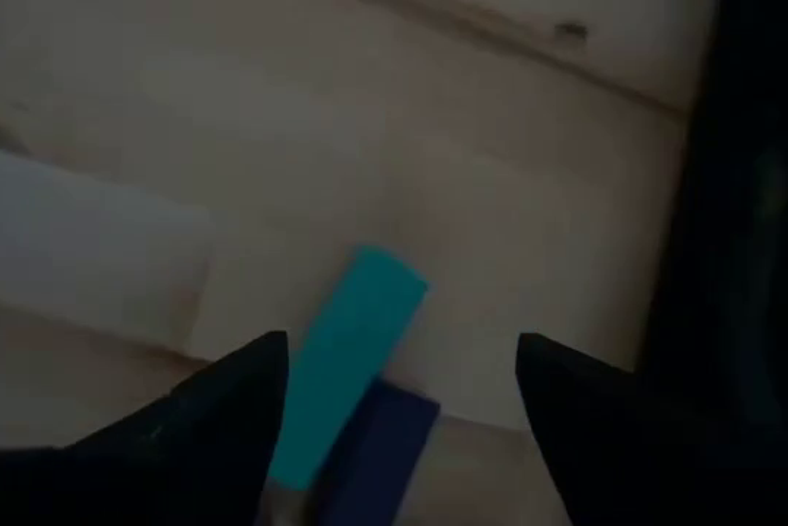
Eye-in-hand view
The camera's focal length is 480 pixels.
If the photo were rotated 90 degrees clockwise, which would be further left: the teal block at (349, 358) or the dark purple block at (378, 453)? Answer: the dark purple block
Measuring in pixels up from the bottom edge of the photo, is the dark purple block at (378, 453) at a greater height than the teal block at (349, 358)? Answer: no
